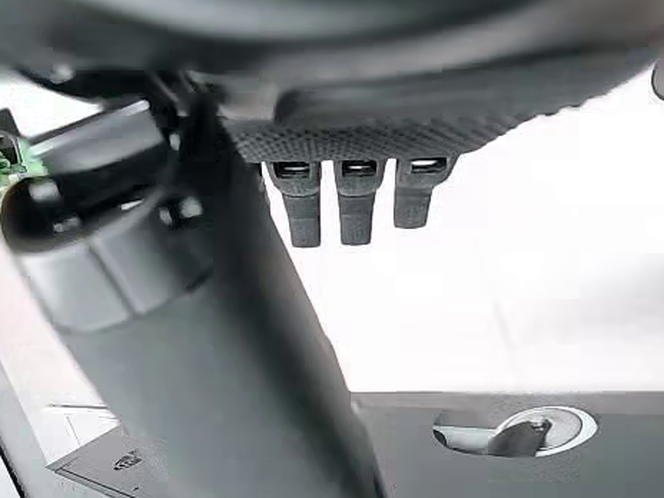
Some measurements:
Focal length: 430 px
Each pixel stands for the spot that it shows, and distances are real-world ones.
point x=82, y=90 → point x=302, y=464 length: 6.0cm.
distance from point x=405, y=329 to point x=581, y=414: 26.8cm.
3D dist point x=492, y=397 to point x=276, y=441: 69.6cm.
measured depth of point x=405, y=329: 72.6cm.
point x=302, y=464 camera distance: 6.4cm.
